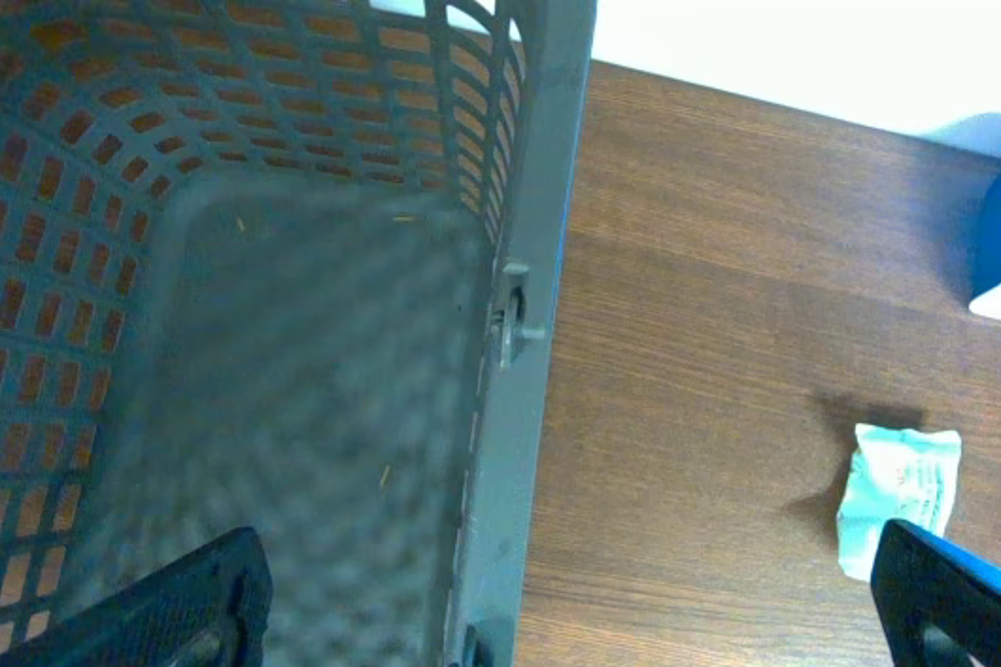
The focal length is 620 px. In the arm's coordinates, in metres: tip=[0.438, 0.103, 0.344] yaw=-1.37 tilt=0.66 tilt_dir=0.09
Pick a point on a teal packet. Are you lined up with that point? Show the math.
Teal packet: pixel (903, 460)
Going straight down, the gripper lands at: (531, 485)
Gap right in the picture ≈ 0.265 m
Gap up in the picture ≈ 0.019 m
Picture right, in the arm's axes = (cos(yaw), sin(yaw)) = (cos(-1.37), sin(-1.37)) = (0.199, -0.980)
Picture up, in the arm's axes = (-sin(yaw), cos(yaw)) = (0.980, 0.199)
Move = gap right · picture right + gap up · picture up = 0.265 · (0.199, -0.980) + 0.019 · (0.980, 0.199) = (0.071, -0.256) m
Target = tip + move = (0.438, 0.103) + (0.071, -0.256) = (0.509, -0.153) m
Length of the move = √(0.071² + (-0.256)²) = 0.266 m
Lined up (within 0.02 m)? 0.266 ≥ 0.02, so no
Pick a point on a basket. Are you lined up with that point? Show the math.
Basket: pixel (269, 180)
Going straight down, the gripper lands at: (531, 485)
Gap right in the picture ≈ -0.195 m
Gap up in the picture ≈ 0.215 m
Picture right, in the arm's axes = (cos(yaw), sin(yaw)) = (cos(-1.37), sin(-1.37)) = (0.199, -0.980)
Picture up, in the arm's axes = (-sin(yaw), cos(yaw)) = (0.980, 0.199)
Move = gap right · picture right + gap up · picture up = -0.195 · (0.199, -0.980) + 0.215 · (0.980, 0.199) = (0.172, 0.234) m
Target = tip + move = (0.438, 0.103) + (0.172, 0.234) = (0.610, 0.337) m
Length of the move = √(0.172² + 0.234²) = 0.290 m
Lined up (within 0.02 m)? 0.290 ≥ 0.02, so no
